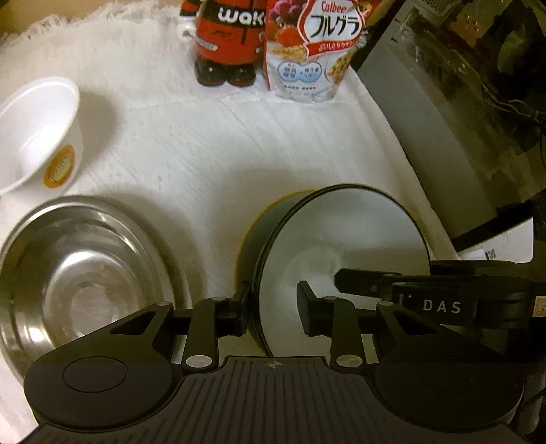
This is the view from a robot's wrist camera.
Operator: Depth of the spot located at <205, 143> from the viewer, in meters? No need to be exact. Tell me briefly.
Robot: Roughly 0.27 m from the viewpoint.
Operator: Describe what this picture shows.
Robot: A black gripper holds a round, pale bowl-like object over a light surface with a metal bowl on the left, a white cup-like object at the upper left and colourful packaging at the top.
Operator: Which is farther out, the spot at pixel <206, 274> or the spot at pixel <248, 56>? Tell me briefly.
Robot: Probably the spot at pixel <248, 56>.
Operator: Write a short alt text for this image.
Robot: Black gripper holding a round bowl-like object
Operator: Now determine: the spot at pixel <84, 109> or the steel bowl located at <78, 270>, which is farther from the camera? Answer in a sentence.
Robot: My answer is the spot at pixel <84, 109>.
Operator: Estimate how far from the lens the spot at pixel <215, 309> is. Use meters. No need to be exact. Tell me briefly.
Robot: Estimated at 0.10 m.
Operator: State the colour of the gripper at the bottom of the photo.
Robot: The gripper is black.
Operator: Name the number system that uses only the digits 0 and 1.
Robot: Binary
